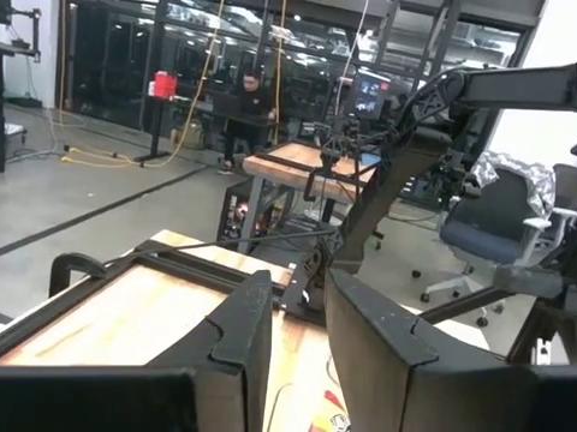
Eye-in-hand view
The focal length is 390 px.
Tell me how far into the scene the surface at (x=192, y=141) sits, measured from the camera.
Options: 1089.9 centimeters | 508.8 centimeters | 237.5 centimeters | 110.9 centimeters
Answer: 508.8 centimeters
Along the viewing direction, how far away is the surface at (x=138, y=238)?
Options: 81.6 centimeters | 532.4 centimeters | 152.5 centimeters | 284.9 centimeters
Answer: 284.9 centimeters
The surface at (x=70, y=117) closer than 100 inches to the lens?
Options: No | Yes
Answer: No
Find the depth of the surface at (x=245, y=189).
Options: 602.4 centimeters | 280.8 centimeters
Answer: 280.8 centimeters
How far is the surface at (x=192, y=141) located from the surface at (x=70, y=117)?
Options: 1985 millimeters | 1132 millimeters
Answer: 1985 millimeters
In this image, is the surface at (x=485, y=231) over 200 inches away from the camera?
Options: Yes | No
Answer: No
